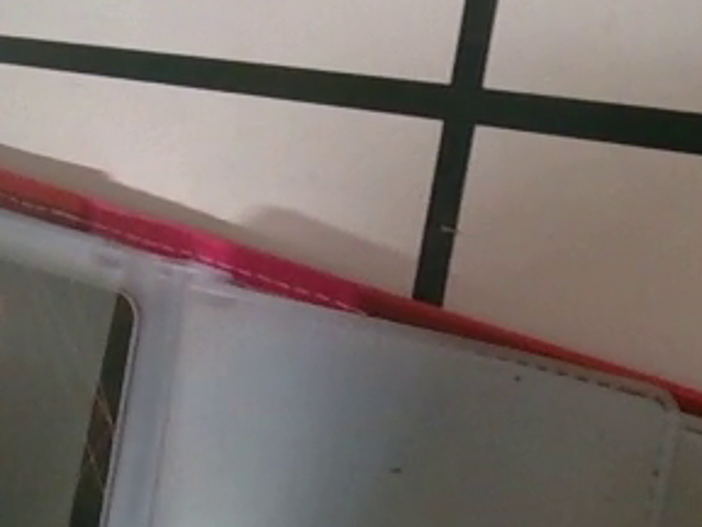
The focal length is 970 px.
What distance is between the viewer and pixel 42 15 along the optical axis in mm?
138

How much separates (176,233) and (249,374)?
0.021 m

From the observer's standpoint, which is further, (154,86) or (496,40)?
(154,86)

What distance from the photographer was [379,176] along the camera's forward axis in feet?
0.360

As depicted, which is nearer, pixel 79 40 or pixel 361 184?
pixel 361 184

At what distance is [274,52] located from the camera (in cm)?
11.8

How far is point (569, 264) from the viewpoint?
3.87 inches

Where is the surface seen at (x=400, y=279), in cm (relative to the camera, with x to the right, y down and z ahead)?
(0.6, 0.2, 10.8)

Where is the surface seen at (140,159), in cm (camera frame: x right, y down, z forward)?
(-2.8, -1.4, 12.8)

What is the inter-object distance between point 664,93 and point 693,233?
14 mm

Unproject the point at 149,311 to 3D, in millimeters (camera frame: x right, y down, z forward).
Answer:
(-24, 6, 117)

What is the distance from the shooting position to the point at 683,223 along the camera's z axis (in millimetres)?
92

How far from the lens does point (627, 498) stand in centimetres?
9.2

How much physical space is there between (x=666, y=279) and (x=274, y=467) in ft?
0.159

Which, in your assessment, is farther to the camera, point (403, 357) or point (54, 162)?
point (54, 162)

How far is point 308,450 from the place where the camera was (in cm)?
10.9

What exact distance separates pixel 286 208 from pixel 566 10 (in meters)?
0.040

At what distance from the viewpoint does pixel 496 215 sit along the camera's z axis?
102 mm

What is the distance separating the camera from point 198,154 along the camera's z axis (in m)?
0.123

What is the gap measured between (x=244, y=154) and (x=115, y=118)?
2.2 cm
